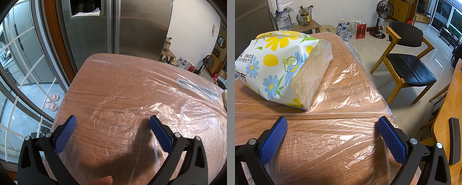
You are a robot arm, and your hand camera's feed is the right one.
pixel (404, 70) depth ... 0.82 m.
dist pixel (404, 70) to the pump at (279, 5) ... 1.34 m.
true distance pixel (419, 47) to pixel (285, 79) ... 2.85 m.
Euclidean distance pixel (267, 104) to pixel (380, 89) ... 1.20 m.
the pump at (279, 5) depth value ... 0.67 m.
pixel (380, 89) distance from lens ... 1.21 m.
